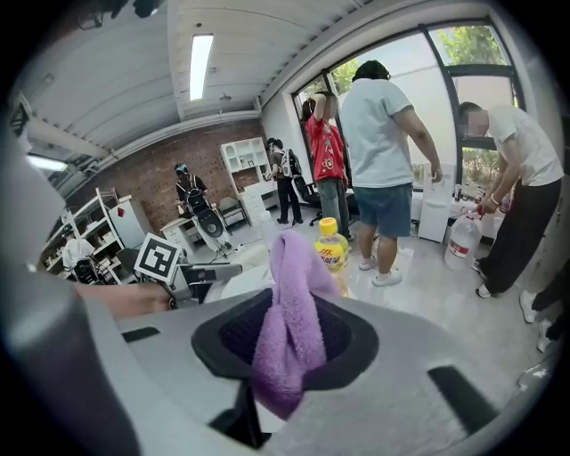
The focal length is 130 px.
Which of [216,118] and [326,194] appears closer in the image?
[326,194]

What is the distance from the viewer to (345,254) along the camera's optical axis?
0.769 feet

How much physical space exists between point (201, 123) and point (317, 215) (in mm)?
3213

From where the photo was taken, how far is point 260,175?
3362 mm

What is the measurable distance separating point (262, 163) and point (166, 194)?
243.4 centimetres

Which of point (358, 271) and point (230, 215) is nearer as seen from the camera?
point (358, 271)

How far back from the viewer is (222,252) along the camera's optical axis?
7.286ft

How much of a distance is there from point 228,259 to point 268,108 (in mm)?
3543

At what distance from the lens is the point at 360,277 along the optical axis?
1086mm

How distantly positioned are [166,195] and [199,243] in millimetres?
1390

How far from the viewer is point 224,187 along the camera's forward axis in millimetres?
3110

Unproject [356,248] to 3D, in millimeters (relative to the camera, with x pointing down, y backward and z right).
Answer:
(283, -1442, 816)

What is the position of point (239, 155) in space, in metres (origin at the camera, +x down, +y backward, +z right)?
(-1.637, -2.894, -1.138)

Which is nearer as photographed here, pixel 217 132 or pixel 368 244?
pixel 368 244

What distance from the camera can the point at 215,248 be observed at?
2.308 meters

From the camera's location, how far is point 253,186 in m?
3.288

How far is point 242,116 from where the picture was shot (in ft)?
8.629
